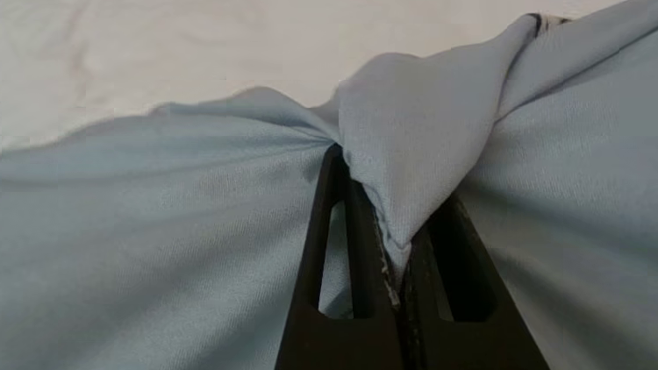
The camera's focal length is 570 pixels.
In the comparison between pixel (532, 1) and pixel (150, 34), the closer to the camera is pixel (532, 1).
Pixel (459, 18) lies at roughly 52.5 cm from the camera.
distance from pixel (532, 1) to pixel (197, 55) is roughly 33.3 cm
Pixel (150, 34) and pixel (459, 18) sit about 32.9 cm from each other.
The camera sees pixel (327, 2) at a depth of 57.9 cm.
